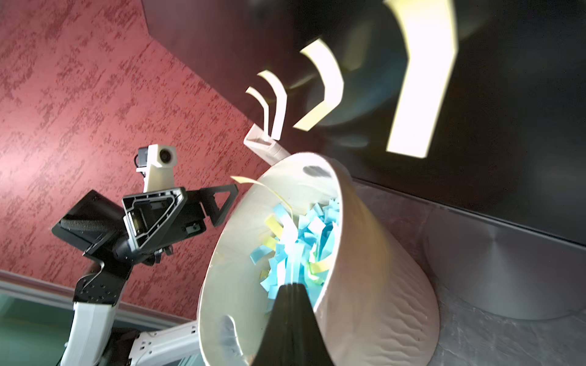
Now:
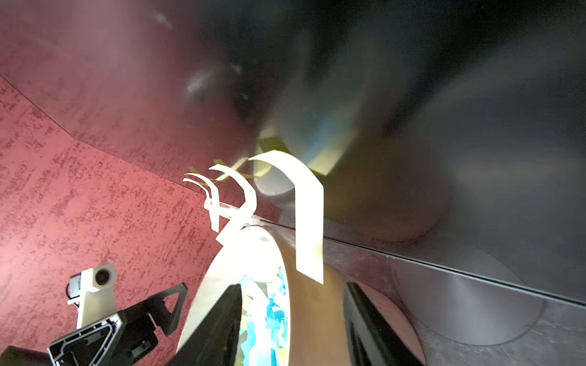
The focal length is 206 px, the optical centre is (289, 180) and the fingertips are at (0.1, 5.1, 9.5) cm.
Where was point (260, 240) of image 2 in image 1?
[303, 172]
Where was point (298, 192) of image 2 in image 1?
[415, 65]
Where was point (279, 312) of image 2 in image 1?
[311, 238]
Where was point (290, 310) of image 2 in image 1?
[343, 217]
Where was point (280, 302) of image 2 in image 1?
[316, 228]
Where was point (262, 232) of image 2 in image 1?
[313, 160]
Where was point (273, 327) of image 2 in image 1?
[304, 247]
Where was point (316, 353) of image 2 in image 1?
[358, 262]
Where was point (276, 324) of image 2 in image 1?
[307, 245]
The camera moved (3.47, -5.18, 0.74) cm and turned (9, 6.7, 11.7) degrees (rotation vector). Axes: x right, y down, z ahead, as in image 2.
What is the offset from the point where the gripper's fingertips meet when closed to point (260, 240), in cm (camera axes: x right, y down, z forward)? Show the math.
In image 1: (303, 172)
Lens distortion: small, but non-square pixels can throw off triangulation
Depth by eye ≈ 33.7 cm
Right of the camera ≈ -4.8 cm
Down from the camera ≈ 9.2 cm
From the fingertips = (right, down, depth) - fingertips = (-4.8, 9.2, 33.7) - (0.1, 5.1, 9.5) = (-4.9, 4.1, 24.2) cm
Between the fingers? no
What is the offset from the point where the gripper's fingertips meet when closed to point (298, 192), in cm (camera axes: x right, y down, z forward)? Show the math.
In image 1: (415, 65)
Lens distortion: small
Without the rotation = (415, 65) rotated by (-9, -6.7, -11.7) degrees = (357, 91)
Disparity in y = 91 - 192 = -101 px
Pixels from centre = 91 - 180 = -89 px
Depth = (focal length × move down - pixels from centre × move ahead) / disparity = (206 × (-5.18) - (-89) × 0.74) / (-101) = (-1067.08 - (-65.86)) / (-101) = -1001.22 / (-101) = 9.9 cm
Right of the camera = (x - centre x) × depth / focal length = (298 - 289) × 9.9 / 206 = 0.4 cm
Down from the camera = (y - centre y) × depth / focal length = (192 - 180) × 9.9 / 206 = 0.6 cm
From the fingertips = (right, down, depth) - fingertips = (0.4, 0.6, 9.9) - (0.1, 5.1, 9.5) = (0.3, -4.5, 0.4) cm
Between the fingers? no
